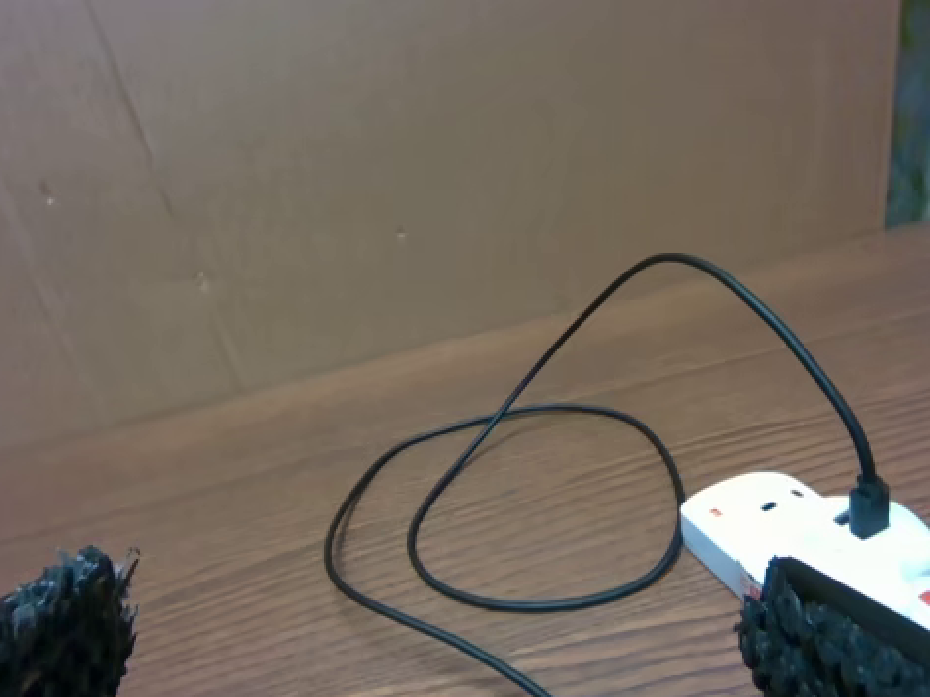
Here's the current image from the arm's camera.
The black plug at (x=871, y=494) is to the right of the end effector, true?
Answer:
yep
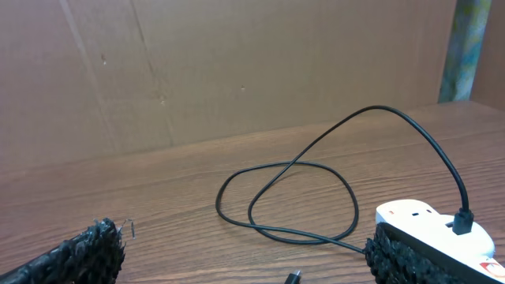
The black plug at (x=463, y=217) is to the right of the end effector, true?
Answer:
yep
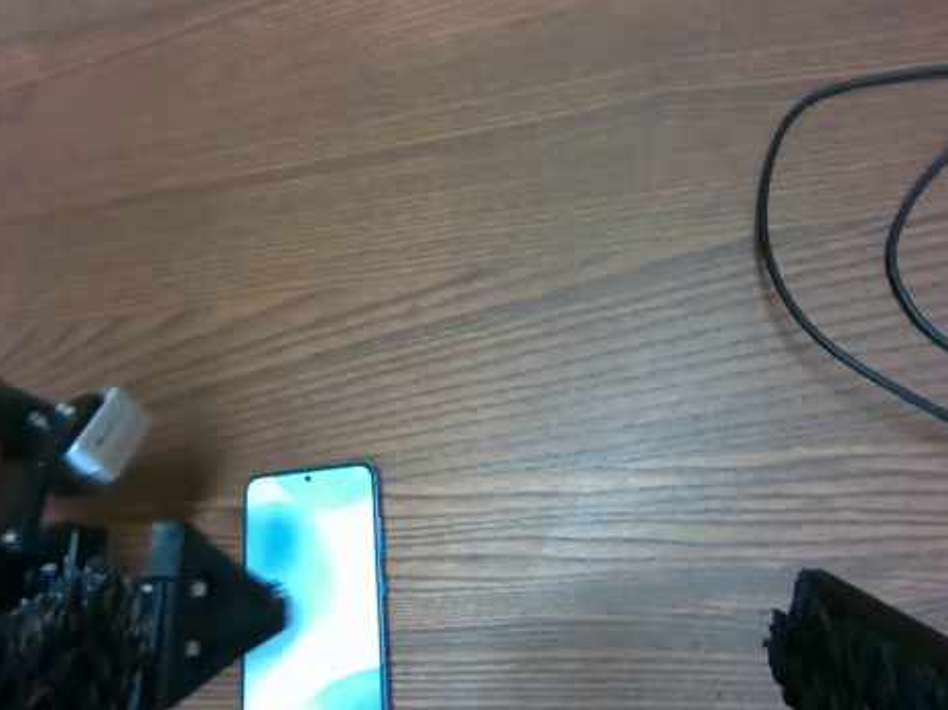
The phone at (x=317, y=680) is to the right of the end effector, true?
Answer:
nope
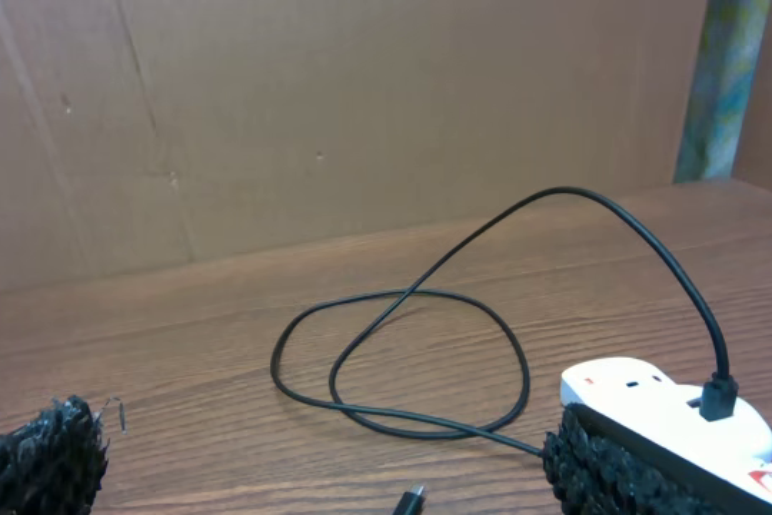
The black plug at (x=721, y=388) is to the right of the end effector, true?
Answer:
yep
